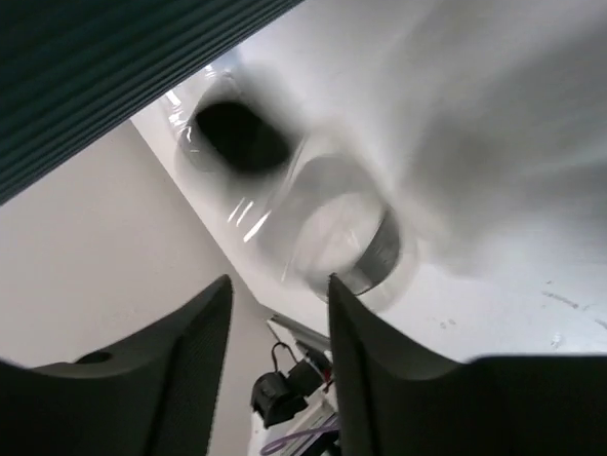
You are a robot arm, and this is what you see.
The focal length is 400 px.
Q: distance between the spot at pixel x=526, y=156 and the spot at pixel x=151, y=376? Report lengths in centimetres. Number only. 15.6
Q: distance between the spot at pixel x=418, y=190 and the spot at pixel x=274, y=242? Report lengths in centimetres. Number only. 33.5
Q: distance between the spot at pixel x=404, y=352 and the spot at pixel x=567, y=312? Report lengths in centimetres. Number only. 15.3
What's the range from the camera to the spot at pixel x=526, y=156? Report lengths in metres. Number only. 0.158
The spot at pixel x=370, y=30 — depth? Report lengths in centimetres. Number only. 18.5
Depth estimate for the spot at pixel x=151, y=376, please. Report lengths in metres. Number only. 0.062
